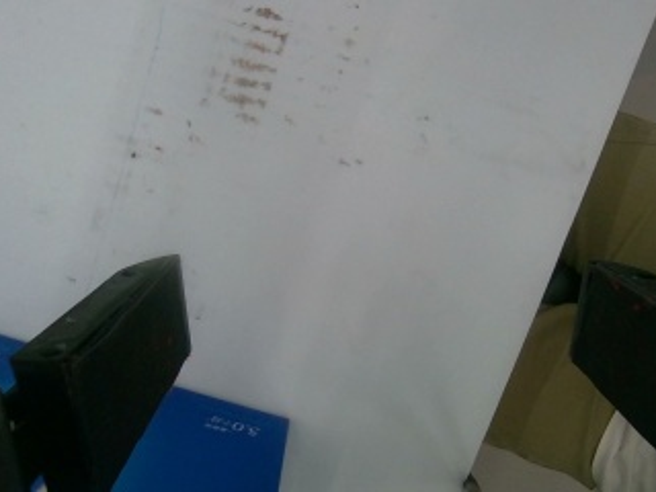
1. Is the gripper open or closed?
Open
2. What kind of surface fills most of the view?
A white surface with brown marks
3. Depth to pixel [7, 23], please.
273 millimetres
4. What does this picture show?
Two black gripper fingers are over a scuffed white surface with a blue item at the bottom and brownish-green fabric visible past the edge on the right.
